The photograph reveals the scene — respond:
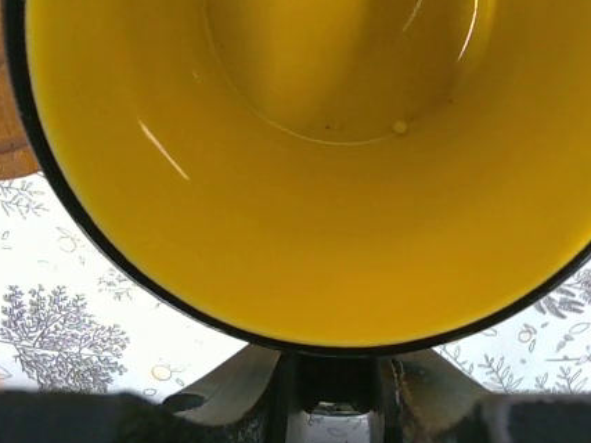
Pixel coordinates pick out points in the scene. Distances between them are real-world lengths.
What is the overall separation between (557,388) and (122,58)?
232 millimetres

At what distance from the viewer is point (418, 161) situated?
0.123m

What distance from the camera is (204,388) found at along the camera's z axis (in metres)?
0.082

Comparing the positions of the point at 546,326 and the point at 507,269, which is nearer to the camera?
the point at 507,269

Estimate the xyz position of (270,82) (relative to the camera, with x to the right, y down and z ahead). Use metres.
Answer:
(-0.006, -0.036, 0.142)

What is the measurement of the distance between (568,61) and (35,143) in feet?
0.283

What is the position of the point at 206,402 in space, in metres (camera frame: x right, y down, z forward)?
(-0.012, 0.024, 0.074)

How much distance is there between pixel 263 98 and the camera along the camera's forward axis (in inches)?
5.64

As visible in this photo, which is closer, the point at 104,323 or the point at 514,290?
the point at 514,290

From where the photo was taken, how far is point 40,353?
0.253 meters

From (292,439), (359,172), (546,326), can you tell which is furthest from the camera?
(546,326)

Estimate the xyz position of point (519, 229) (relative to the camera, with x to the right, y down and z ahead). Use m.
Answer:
(0.037, 0.001, 0.088)

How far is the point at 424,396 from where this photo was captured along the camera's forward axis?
7.3cm

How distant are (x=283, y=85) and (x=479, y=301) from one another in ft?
0.272

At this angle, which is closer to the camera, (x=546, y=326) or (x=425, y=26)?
(x=425, y=26)

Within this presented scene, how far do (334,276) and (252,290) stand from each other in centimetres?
1.5

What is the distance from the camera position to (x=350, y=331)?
0.087 meters

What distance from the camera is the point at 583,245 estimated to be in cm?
7.8

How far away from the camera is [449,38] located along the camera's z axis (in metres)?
0.135

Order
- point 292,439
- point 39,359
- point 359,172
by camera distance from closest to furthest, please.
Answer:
point 292,439 < point 359,172 < point 39,359

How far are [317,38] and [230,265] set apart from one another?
0.073m

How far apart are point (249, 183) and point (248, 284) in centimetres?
3.1

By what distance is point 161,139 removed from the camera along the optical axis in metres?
0.104
